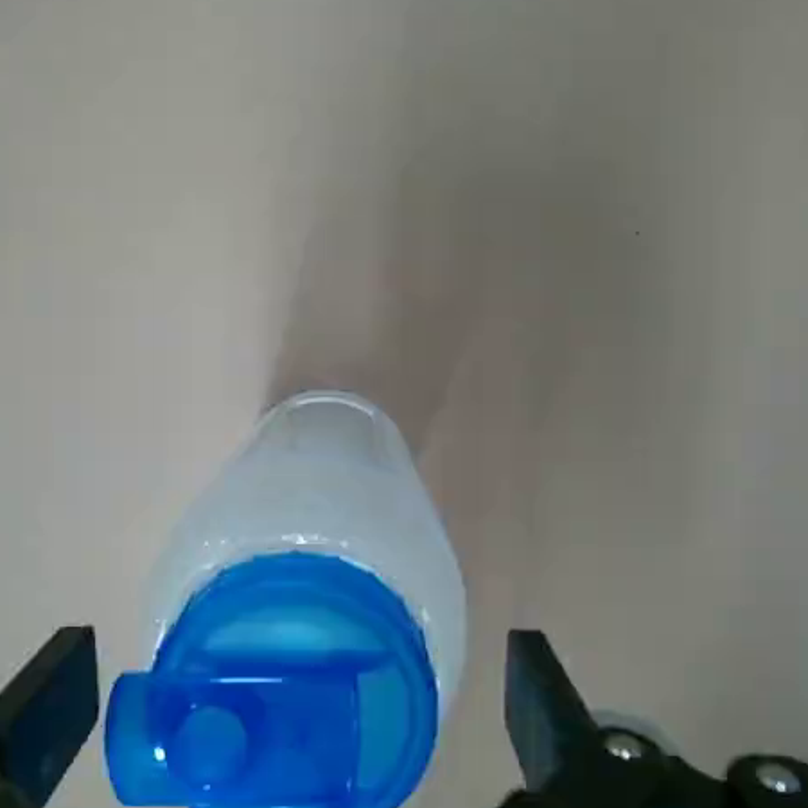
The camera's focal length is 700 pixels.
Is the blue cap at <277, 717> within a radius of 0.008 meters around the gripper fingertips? No.
